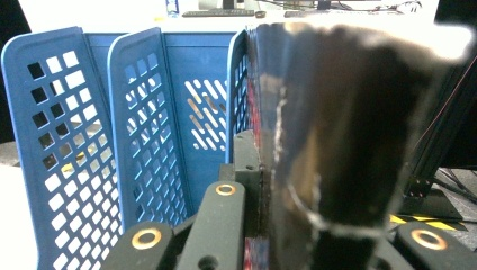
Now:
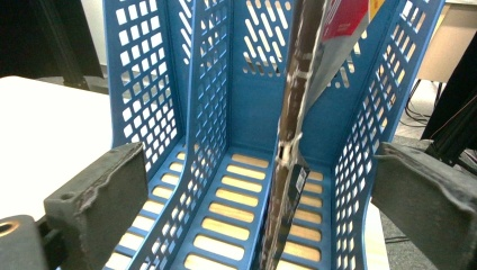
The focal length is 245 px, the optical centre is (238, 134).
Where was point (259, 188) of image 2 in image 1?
out of view
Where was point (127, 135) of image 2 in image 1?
[61, 244]
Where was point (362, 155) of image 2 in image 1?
hidden
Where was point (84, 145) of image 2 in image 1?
[25, 243]
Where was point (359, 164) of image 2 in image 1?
hidden
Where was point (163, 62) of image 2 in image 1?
[106, 148]
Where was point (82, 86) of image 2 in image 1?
hidden
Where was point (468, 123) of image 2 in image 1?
[435, 144]
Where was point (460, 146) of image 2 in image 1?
[433, 166]
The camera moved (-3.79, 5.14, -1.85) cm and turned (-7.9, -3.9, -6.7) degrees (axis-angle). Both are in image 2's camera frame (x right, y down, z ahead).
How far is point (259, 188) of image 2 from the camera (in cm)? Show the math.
Match in image 1: out of view, so can't triangulate
Depth by eye ≈ 34.1 cm
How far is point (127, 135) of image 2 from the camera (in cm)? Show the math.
Match in image 1: (61, 244)
Lens distortion: small
With the camera's turn undone = (61, 244) rotated by (7.9, 3.9, 6.7) degrees = (84, 184)
Shift in y = 184 − 135 = 49 px
Pixels from centre = 184 − 134 = 50 px
Depth = (focal length × move down − pixels from centre × move ahead) / shift = (245 × 5.14 − 50 × (-1.85)) / 49 = (1259.3 − (-92.5)) / 49 = 1351.8 / 49 = 27.6 cm
